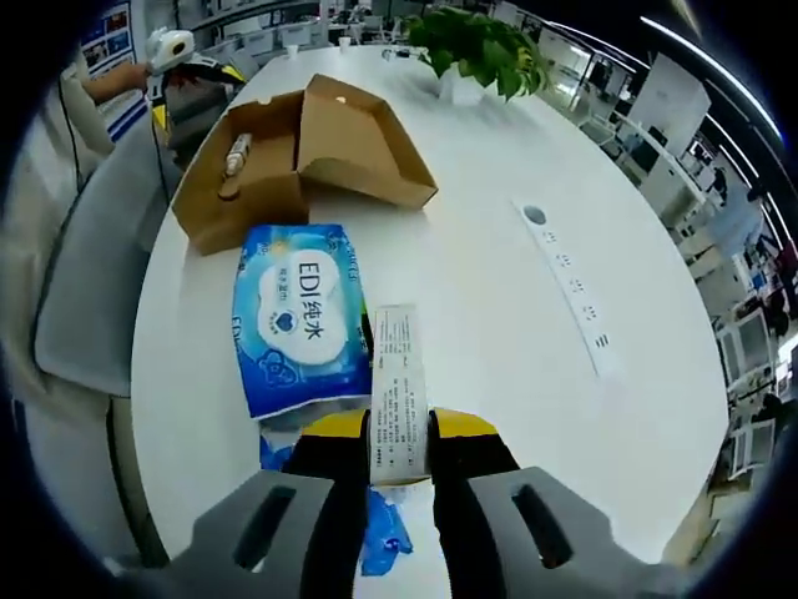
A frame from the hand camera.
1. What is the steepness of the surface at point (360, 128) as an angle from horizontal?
31°
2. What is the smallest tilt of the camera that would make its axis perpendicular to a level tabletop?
27°
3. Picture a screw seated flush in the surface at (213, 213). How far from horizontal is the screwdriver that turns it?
1°
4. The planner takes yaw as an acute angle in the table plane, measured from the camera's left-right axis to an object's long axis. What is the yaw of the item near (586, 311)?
76°
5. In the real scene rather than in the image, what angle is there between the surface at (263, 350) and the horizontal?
9°
